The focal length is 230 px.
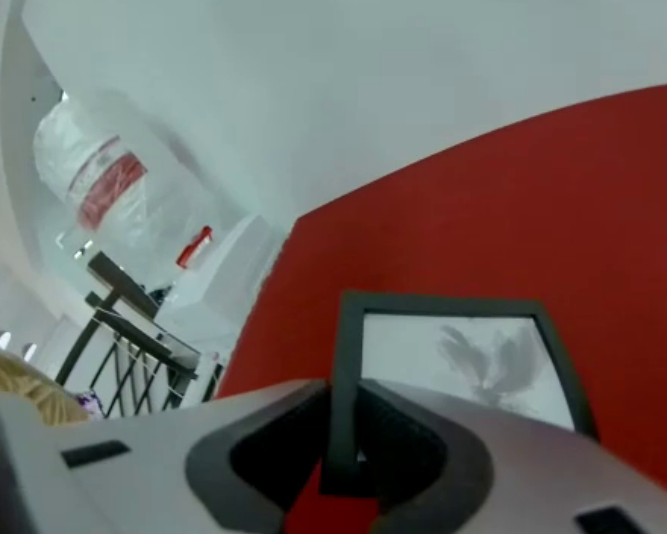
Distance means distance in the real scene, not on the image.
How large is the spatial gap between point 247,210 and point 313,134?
29.0 centimetres

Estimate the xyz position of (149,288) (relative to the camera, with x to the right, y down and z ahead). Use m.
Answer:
(-0.421, 0.049, 0.443)

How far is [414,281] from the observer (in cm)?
24.2

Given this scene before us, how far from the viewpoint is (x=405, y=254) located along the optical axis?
280 millimetres

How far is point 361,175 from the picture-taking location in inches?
19.53

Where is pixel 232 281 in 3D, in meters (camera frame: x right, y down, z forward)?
(-0.203, 0.029, 0.441)

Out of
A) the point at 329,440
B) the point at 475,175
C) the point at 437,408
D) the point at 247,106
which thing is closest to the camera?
the point at 437,408

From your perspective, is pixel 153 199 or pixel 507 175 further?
pixel 153 199

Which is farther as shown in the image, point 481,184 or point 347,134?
point 347,134

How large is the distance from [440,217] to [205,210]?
473 mm

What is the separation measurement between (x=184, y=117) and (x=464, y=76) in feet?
2.050

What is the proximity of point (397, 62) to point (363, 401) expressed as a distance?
0.501 metres

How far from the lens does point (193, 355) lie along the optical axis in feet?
6.232

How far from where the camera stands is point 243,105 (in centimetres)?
42.4

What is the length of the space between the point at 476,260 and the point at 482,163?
213 millimetres

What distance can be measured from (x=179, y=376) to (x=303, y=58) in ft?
8.085

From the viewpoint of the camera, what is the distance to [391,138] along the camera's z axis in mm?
429

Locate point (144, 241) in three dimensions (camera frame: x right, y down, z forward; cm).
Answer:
(-37.0, -5.0, 37.6)

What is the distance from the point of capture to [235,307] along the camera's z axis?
427mm

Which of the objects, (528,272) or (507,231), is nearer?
(528,272)

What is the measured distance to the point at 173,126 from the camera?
1.542 feet

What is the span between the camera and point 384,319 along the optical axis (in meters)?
0.137

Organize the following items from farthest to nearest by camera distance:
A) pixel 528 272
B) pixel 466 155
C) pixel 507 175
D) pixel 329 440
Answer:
pixel 466 155
pixel 507 175
pixel 528 272
pixel 329 440
